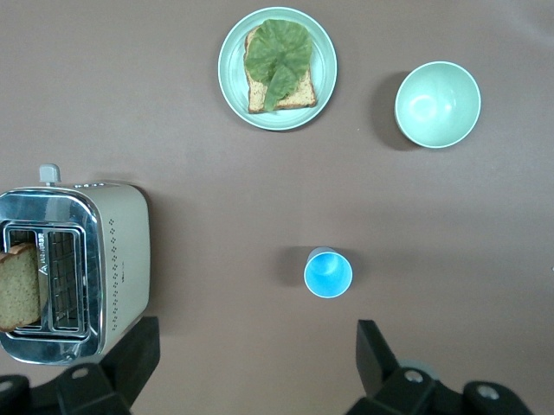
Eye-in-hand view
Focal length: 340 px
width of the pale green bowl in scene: 13.3 centimetres
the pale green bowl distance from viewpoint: 57.3 centimetres
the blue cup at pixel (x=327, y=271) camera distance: 61.2 centimetres
